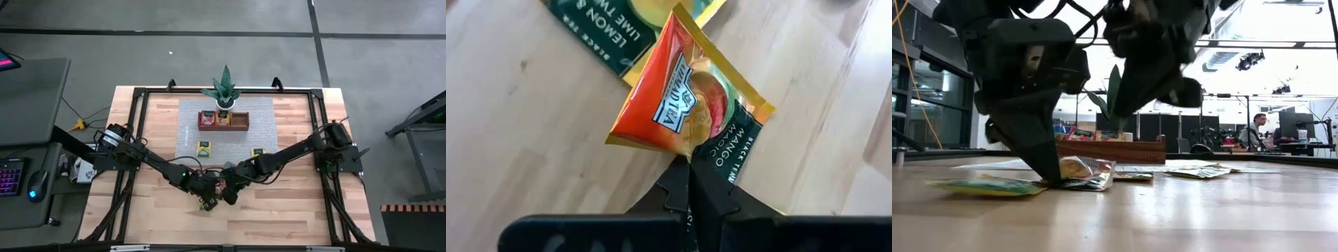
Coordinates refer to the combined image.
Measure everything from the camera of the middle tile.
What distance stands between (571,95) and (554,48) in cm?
2.1

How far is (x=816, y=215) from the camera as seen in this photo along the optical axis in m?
0.139

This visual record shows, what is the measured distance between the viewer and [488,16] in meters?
0.089

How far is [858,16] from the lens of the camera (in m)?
0.154

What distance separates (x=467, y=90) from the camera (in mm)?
87

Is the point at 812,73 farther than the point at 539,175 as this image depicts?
Yes

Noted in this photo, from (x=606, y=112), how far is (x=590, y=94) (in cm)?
1.0

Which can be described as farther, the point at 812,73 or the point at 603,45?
the point at 812,73

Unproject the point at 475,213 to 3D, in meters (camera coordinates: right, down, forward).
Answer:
(-0.073, 0.033, 0.087)

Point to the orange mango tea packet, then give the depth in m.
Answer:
(685,104), 0.094 m

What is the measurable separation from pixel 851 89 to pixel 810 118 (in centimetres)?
4.1

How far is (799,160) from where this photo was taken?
0.136 metres

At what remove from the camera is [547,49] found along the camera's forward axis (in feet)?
0.314

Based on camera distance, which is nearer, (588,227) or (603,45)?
(588,227)

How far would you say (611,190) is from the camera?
102mm

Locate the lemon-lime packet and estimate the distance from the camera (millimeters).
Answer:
[627, 21], 103 millimeters

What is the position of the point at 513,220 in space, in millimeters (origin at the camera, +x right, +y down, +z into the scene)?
(-61, 37, 91)

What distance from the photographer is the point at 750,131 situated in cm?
12.0

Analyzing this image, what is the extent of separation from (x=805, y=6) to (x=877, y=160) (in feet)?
0.376
